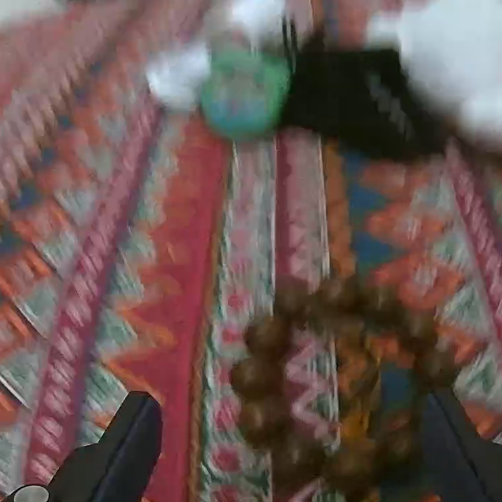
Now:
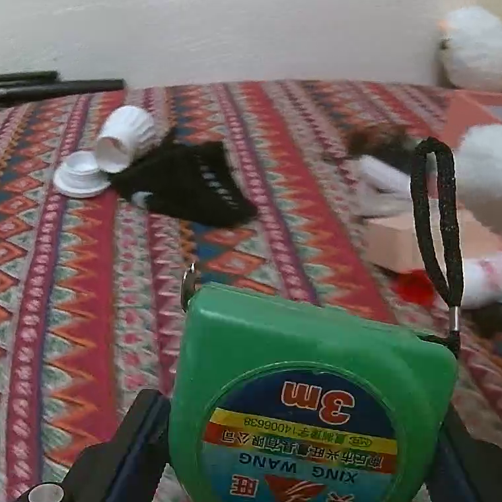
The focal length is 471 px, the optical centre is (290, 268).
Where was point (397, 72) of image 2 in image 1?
out of view
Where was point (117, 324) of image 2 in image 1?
[214, 307]
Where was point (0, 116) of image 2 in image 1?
[101, 2]
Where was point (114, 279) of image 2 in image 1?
[220, 229]
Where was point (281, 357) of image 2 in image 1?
moved
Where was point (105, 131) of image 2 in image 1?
[225, 16]
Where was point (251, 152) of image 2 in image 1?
hidden
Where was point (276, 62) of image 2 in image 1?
out of view
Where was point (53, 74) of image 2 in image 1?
out of view
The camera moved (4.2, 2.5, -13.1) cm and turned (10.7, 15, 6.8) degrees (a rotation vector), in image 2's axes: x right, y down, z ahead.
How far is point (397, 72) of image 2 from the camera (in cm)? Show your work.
Same point in image 1: out of view, so can't triangulate
Depth by eye ~ 85.7 cm
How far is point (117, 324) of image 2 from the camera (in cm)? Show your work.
Same point in image 1: (214, 307)
Lens distortion: too large to triangulate
Depth by eye ~ 32.1 cm
